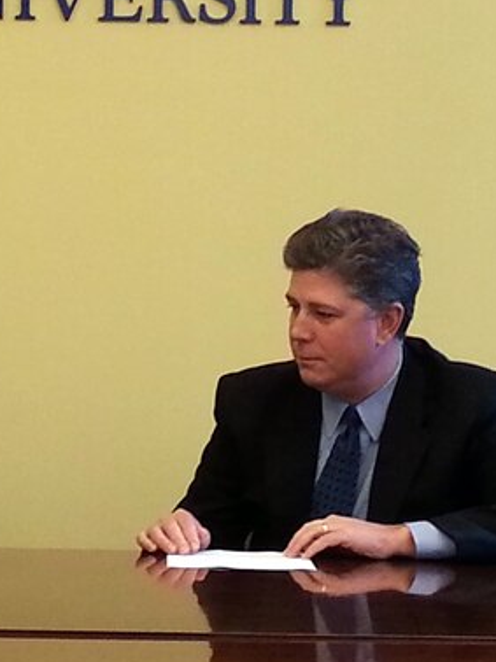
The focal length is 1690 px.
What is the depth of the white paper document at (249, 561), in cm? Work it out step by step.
Edge pixels: (165, 558), (312, 562)
True size: about 24.5 cm
Size in pixels = sqrt((312 - 165)^2 + (562 - 558)^2) = 147 px
Distance from the camera = focal length * true size / size in pixels = 1690 * 24.5 / 147 = 281.7 cm
